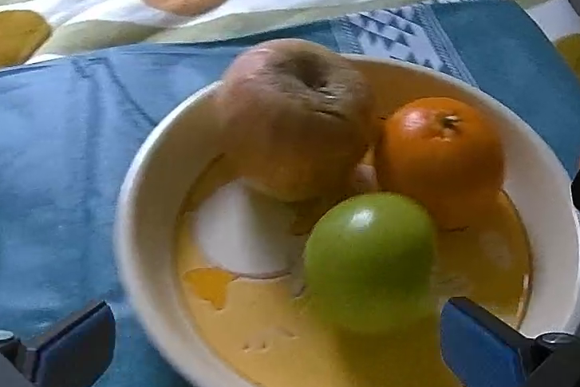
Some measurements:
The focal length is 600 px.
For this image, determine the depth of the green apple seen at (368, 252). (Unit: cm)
~20.6 cm
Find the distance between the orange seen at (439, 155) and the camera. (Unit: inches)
~9.5 in
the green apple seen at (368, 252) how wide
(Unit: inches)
~1.9 in
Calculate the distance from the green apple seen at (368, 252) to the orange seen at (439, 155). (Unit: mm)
~62 mm
